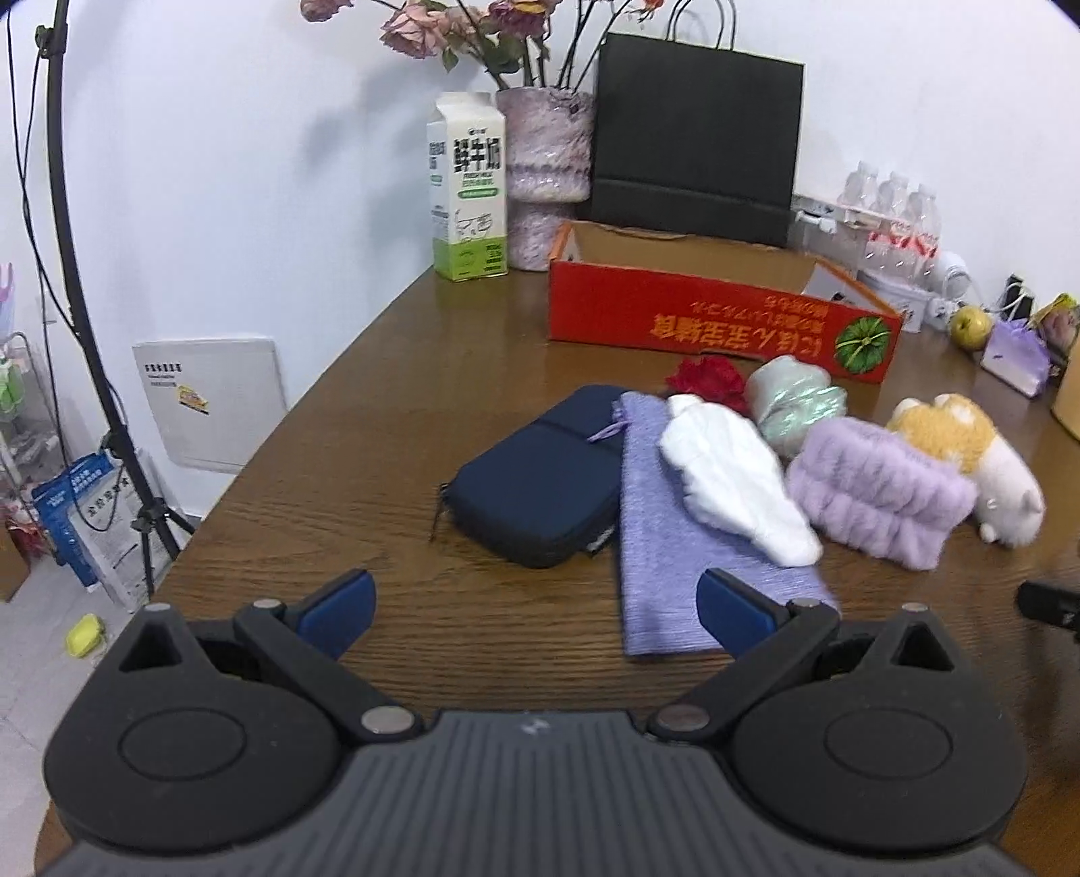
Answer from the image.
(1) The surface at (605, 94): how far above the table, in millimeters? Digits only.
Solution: 238
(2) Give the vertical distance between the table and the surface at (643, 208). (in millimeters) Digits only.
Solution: 94
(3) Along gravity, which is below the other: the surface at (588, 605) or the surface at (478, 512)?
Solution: surface at (588, 605)
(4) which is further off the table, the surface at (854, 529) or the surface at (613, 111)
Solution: surface at (613, 111)
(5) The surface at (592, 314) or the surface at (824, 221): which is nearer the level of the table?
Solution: surface at (592, 314)
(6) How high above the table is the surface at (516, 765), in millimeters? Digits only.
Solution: 109
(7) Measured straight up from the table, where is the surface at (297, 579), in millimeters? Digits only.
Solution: 0
